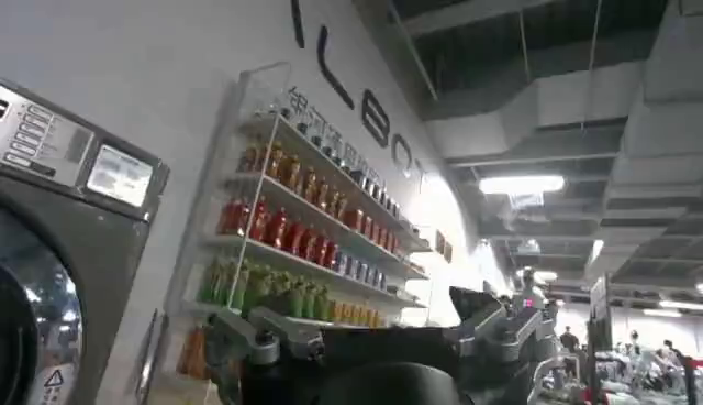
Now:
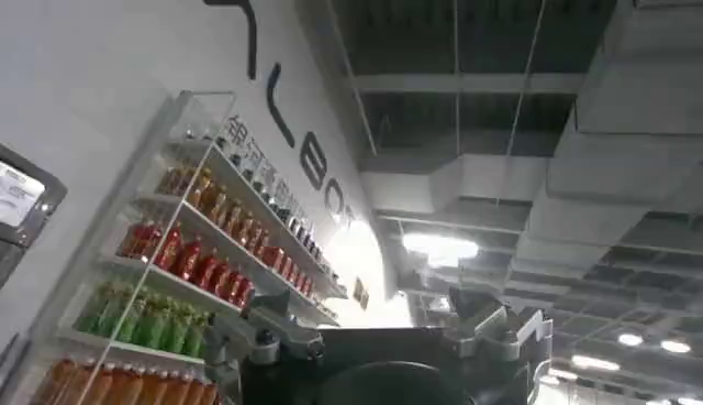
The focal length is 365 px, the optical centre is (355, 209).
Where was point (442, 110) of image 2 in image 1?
[503, 35]
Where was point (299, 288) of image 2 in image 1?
[383, 246]
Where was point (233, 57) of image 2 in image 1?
[280, 28]
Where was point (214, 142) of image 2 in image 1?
[280, 114]
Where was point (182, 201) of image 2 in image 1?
[263, 176]
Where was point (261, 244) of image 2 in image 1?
[341, 207]
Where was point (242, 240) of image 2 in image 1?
[322, 205]
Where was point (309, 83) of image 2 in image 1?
[357, 38]
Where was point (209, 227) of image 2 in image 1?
[290, 197]
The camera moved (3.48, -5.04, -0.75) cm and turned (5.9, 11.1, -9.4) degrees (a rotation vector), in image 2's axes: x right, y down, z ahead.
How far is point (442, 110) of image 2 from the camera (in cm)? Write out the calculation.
In image 1: (503, 35)
Lens distortion: small
With the camera's turn undone = (503, 35) rotated by (-5.9, -11.1, 9.4) degrees = (443, 106)
Disparity in y = 106 - 110 = -4 px, too small to triangulate
Depth by eye ≈ 464.0 cm
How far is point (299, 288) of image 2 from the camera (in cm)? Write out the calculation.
In image 1: (383, 246)
Lens distortion: small
With the camera's turn undone = (383, 246) rotated by (-5.9, -11.1, 9.4) degrees = (302, 283)
Disparity in y = 283 - 288 = -5 px, too small to triangulate
Depth by eye ≈ 289.3 cm
